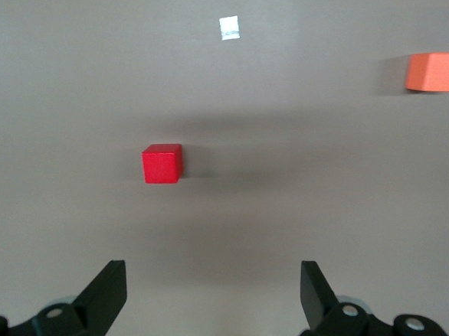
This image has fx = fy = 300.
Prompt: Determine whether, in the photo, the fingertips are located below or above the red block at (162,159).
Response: below

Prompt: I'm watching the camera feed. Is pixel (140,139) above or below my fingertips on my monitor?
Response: above

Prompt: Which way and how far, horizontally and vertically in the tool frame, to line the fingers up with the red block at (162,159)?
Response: left 9.1 cm; up 3.4 cm

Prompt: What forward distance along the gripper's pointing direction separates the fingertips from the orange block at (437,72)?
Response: roughly 23.7 cm

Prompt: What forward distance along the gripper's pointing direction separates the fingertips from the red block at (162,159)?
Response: roughly 26.4 cm

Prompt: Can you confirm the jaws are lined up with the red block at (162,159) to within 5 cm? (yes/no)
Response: no

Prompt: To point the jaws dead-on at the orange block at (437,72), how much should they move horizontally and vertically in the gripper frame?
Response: right 27.9 cm; up 15.2 cm

